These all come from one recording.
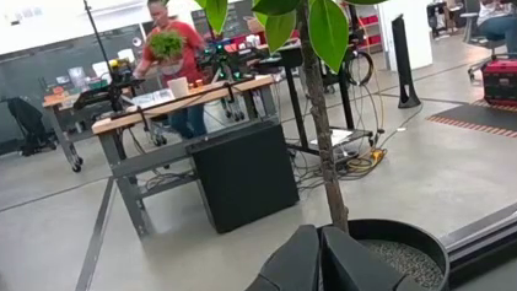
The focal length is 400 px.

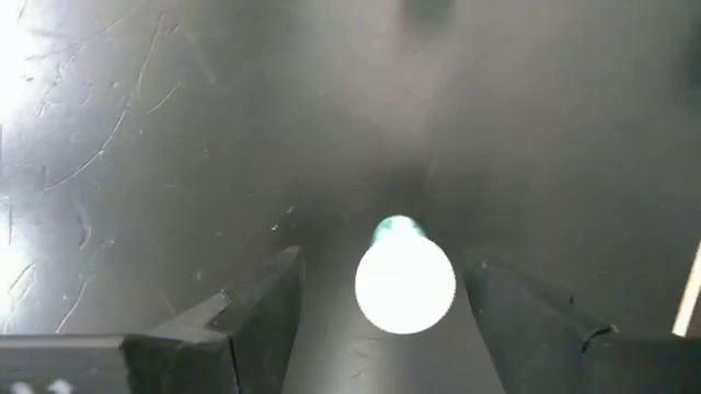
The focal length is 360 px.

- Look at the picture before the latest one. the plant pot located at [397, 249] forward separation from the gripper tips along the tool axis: 14.1 centimeters
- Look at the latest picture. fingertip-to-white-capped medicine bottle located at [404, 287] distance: 2.2 centimeters
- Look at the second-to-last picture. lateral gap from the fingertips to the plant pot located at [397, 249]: 6.7 centimeters to the right
